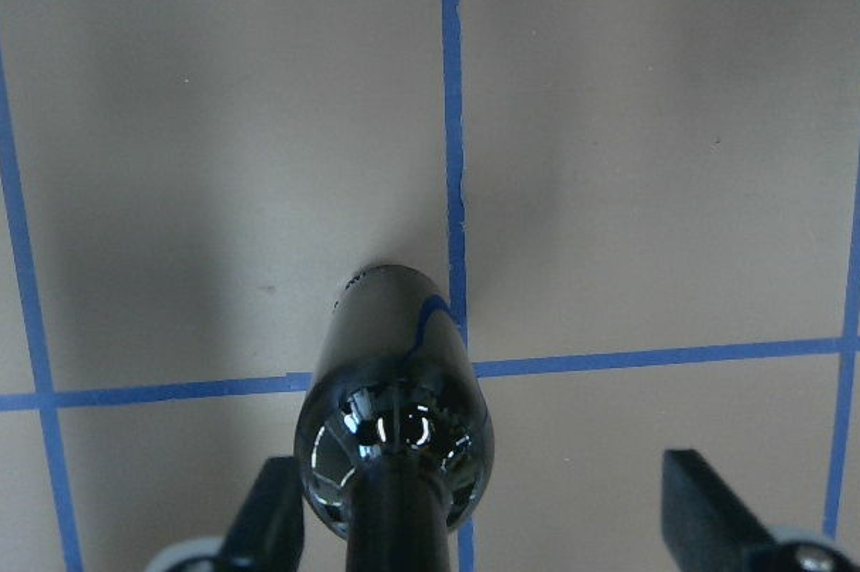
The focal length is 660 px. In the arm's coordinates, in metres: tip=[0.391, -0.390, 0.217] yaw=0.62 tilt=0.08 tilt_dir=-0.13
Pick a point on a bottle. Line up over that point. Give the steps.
Bottle: pixel (395, 452)
Going straight down, the gripper lands at: (448, 352)
Gap right in the image ≈ -0.021 m
Gap up in the image ≈ -0.019 m
Image right, in the arm's axes = (cos(yaw), sin(yaw)) = (cos(0.62), sin(0.62)) = (0.814, 0.581)
Image up, in the arm's axes = (-sin(yaw), cos(yaw)) = (-0.581, 0.814)
Move = gap right × image right + gap up × image up = -0.021 × (0.814, 0.581) + (-0.019) × (-0.581, 0.814) = (-0.006, -0.028) m
Goal = tip + move = (0.391, -0.390) + (-0.006, -0.028) = (0.385, -0.418) m
Distance to move = √((-0.006)² + (-0.028)²) = 0.029 m
Lined up already (within 0.02 m)? 0.029 ≥ 0.02, so no
